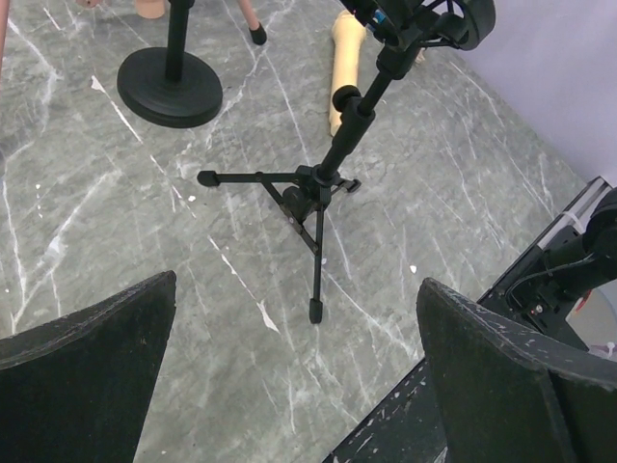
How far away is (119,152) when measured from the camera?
0.40m

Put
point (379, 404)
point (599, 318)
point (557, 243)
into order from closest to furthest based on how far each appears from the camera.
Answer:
point (379, 404) < point (599, 318) < point (557, 243)

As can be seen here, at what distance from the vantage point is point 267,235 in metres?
0.41

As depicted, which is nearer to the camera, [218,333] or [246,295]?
[218,333]

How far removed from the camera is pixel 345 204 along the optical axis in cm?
46.9

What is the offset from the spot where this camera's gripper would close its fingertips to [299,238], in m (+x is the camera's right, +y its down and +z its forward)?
(-0.004, -0.011, 0.274)

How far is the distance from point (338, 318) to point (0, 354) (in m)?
0.33

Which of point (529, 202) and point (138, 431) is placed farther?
point (529, 202)

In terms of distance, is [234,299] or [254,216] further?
[254,216]

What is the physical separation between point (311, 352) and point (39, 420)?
0.30 m

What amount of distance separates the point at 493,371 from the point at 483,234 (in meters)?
0.48

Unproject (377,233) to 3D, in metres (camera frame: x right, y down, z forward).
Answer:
(0.077, 0.003, 0.464)

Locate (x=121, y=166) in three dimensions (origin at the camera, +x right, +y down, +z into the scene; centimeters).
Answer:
(-17.6, -6.1, 39.4)

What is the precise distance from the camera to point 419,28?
7.74 inches

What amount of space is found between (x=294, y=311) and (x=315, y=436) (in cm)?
10.6

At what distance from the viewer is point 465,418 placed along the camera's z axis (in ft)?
0.33

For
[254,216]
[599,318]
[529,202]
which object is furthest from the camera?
[529,202]

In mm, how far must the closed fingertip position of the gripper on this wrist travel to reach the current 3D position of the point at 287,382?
225

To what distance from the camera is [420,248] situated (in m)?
0.48

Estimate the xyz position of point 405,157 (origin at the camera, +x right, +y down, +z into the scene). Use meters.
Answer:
(0.128, -0.097, 0.547)

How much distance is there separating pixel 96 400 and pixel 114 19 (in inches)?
20.34

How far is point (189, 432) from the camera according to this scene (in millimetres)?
303

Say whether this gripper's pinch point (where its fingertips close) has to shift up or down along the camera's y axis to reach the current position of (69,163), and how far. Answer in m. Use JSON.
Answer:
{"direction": "up", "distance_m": 0.080}

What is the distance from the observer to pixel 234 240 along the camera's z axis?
39.6 centimetres

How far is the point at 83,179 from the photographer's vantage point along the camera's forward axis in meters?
0.37

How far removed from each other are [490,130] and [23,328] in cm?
65.3

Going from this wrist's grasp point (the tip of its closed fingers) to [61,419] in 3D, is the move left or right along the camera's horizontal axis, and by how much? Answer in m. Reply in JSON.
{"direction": "left", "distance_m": 0.044}
